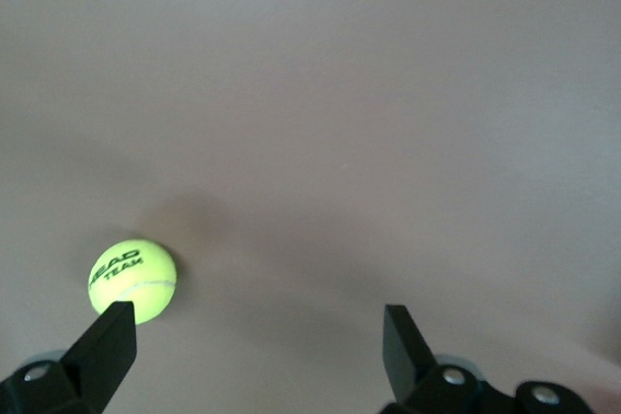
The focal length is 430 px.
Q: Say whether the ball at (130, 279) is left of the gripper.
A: Yes.
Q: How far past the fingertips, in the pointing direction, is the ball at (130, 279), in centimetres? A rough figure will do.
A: Around 15 cm.
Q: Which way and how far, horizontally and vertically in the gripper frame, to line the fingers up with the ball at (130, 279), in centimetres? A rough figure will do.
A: 11 cm left; 5 cm down.
